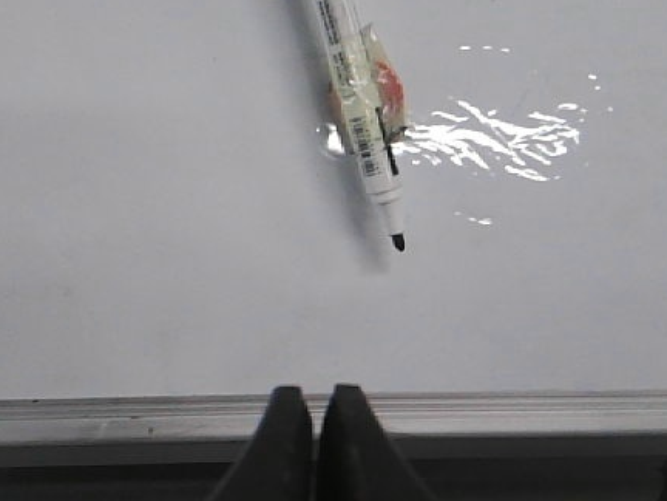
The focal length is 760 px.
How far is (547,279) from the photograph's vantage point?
330 millimetres

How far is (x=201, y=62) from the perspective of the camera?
1.000 ft

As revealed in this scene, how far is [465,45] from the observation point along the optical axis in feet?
1.028

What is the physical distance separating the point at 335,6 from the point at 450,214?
0.098 meters

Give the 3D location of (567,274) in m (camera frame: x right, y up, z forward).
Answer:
(0.100, -0.010, 0.330)

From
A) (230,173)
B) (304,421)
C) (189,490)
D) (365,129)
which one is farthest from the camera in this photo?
(189,490)

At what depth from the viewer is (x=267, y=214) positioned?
0.315 meters

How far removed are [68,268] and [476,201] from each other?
0.172m

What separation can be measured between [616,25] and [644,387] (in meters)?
0.156

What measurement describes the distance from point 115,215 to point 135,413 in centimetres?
8.3

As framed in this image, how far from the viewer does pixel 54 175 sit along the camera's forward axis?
1.002 ft

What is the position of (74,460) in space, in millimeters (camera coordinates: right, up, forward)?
(-111, -90, 330)

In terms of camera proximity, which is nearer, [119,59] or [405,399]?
[119,59]

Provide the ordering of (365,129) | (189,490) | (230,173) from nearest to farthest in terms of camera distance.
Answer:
(365,129) < (230,173) < (189,490)

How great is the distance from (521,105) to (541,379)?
0.118 metres

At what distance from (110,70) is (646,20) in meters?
0.220

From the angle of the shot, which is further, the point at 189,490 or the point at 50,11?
the point at 189,490

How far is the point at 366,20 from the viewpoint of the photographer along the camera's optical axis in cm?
30.8

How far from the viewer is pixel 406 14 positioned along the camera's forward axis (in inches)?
12.18

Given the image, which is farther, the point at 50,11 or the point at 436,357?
the point at 436,357

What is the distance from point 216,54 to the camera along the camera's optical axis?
305 mm

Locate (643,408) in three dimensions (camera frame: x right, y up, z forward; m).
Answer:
(0.135, -0.069, 0.341)

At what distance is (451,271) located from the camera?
0.326m
